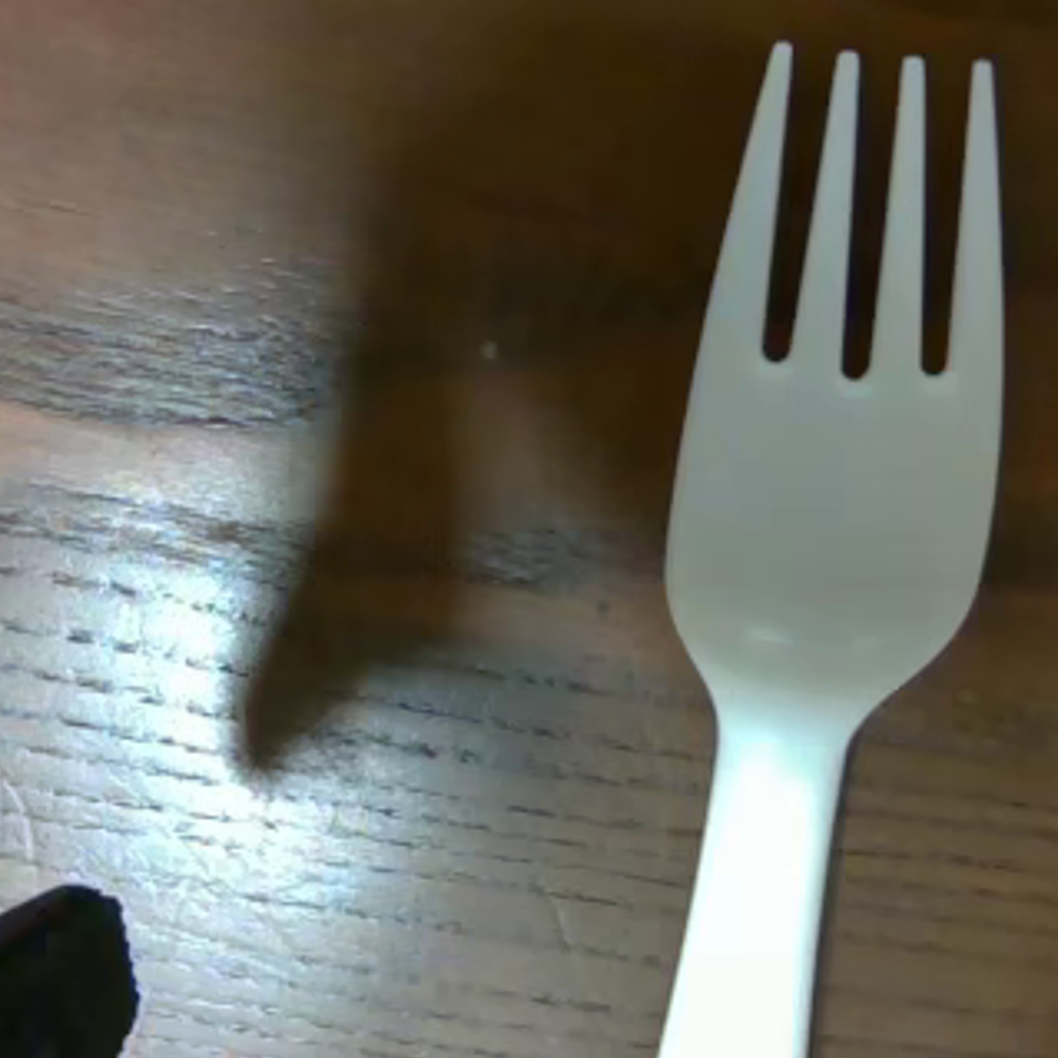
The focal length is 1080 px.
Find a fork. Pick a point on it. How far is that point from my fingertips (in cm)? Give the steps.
Where the fingertips would meet: at (621, 987), depth ≈ 9.5 cm
Fork: at (837, 465), depth ≈ 8.5 cm
Forward = object depth − fingertip depth = 8.5 − 9.5 = -1.0 cm
Right of the fingertips ≈ 1.7 cm
Down from the fingertips ≈ -4.5 cm
Distance = √(forward² + right² + down²) = √((-1.0)² + 1.7² + (-4.5)²) = 4.9 cm
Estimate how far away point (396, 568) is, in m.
0.103
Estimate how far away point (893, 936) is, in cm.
11.7
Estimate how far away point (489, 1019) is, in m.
0.124
